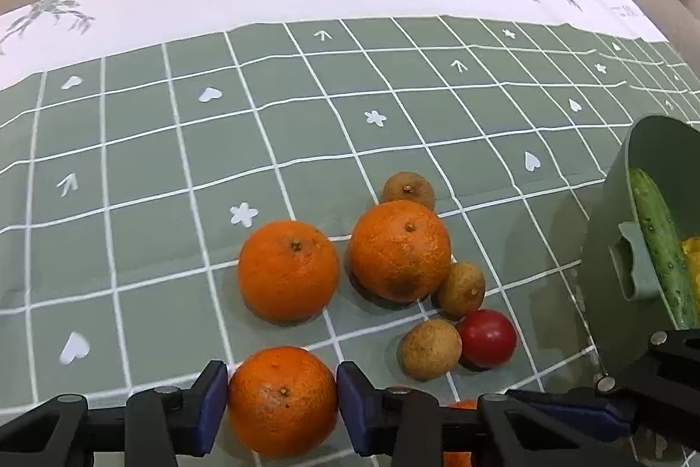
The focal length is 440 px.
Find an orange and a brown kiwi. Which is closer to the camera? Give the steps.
Orange: pixel (283, 393), depth ≈ 13.8 cm
Brown kiwi: pixel (460, 295), depth ≈ 19.1 cm
Depths: 13.8 < 19.1
Closer: orange
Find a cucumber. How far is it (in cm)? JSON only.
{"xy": [660, 233], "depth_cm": 17.2}
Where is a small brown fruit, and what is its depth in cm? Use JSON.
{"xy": [430, 348], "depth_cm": 17.5}
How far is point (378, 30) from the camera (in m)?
0.314
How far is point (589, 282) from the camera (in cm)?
19.5
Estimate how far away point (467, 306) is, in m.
0.193
